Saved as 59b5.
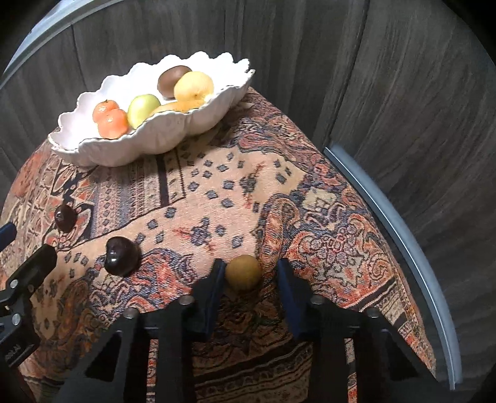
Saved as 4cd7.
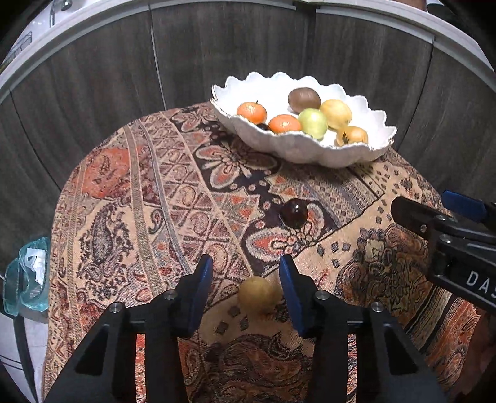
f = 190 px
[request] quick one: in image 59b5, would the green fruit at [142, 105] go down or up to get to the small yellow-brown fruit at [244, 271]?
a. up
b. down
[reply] b
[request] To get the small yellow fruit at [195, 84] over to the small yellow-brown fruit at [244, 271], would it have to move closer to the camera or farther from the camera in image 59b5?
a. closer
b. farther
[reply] a
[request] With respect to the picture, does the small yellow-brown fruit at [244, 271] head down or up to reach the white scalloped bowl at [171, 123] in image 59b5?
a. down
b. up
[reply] b
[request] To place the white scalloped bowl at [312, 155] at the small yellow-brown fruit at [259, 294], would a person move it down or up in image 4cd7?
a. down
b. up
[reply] a
